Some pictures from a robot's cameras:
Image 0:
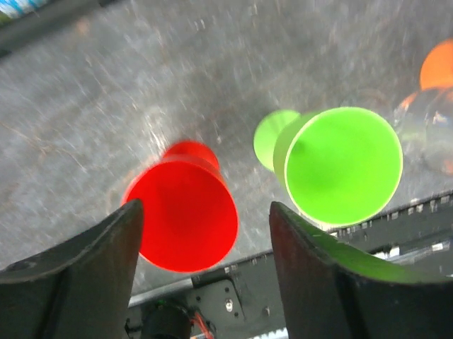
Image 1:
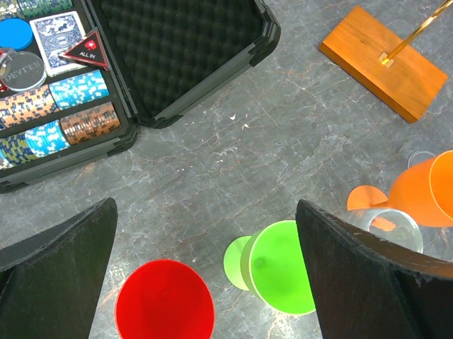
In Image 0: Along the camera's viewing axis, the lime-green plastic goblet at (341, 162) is 10.8 inches out.
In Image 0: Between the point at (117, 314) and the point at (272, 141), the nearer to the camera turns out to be the point at (117, 314).
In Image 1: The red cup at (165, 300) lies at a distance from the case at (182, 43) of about 12.2 inches.
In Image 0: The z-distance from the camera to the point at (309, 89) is 14.4 inches.
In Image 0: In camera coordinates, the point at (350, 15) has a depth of 13.8 inches.
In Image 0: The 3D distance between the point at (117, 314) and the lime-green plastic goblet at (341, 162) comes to 9.0 inches.
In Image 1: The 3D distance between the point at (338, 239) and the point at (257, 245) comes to 8.7 inches.
